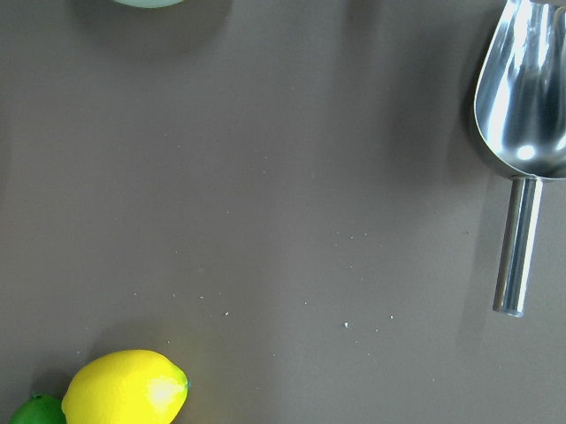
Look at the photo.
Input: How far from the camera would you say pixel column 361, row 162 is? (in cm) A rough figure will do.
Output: 33cm.
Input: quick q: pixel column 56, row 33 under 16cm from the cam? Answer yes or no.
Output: No.
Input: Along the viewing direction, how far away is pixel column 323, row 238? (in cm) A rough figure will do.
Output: 33cm.
